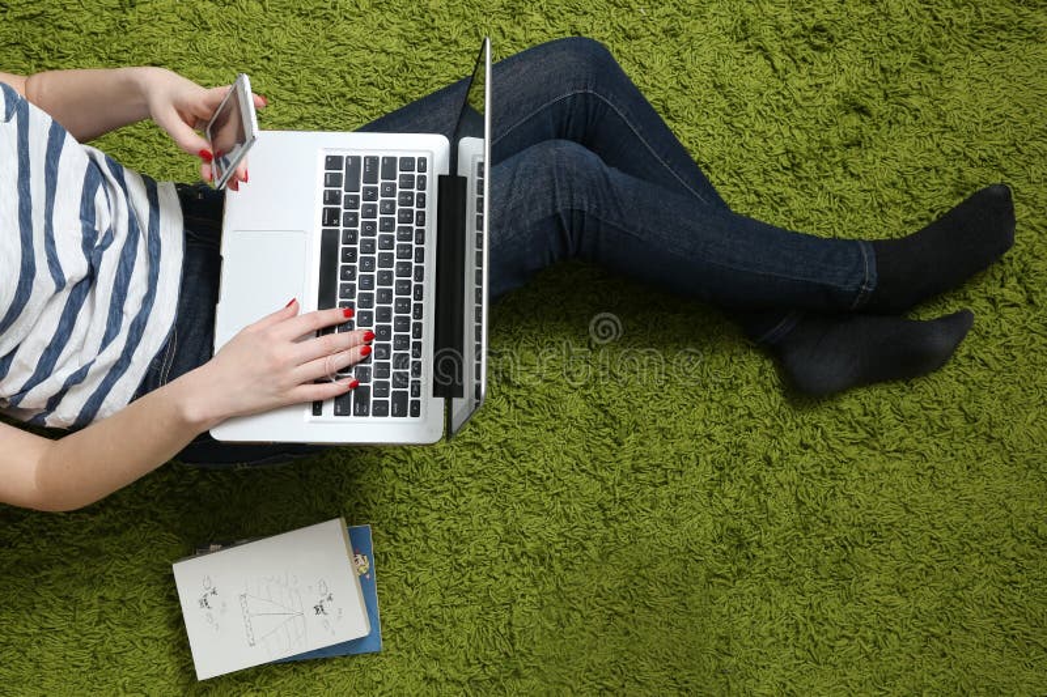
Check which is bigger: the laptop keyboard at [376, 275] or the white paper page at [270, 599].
laptop keyboard
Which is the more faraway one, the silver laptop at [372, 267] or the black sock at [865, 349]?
black sock
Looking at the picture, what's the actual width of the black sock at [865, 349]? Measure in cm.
8.3
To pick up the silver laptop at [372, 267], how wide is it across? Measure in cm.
26.9
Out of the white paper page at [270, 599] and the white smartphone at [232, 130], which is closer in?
white smartphone
